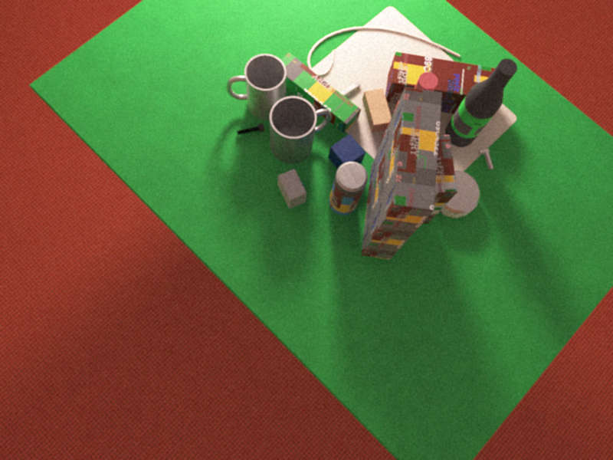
estimated depth of the point at (180,44) = 109.0 cm
dist the block at pixel (292,188) to the bolt at pixel (251,129) = 16.0 cm
sensor-to-mug at pixel (262,77) distance = 103.5 cm
the block at pixel (292,188) distance from viewpoint = 96.2 cm
the point at (293,119) camera depth = 102.5 cm
the mug at pixel (262,77) distance from the point at (293,119) = 10.4 cm
